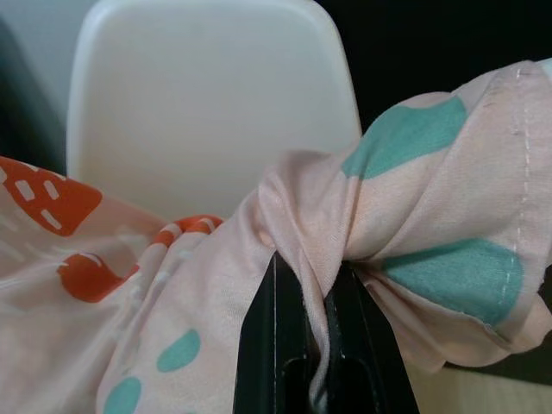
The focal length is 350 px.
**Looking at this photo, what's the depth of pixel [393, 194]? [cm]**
8.3 centimeters.

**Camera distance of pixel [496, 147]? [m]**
0.078 meters.

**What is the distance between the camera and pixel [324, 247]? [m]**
0.084 meters.

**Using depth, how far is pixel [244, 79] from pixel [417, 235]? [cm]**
33.5 centimeters.

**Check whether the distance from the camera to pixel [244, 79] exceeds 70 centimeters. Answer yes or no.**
No.

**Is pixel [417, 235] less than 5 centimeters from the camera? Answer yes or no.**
No.

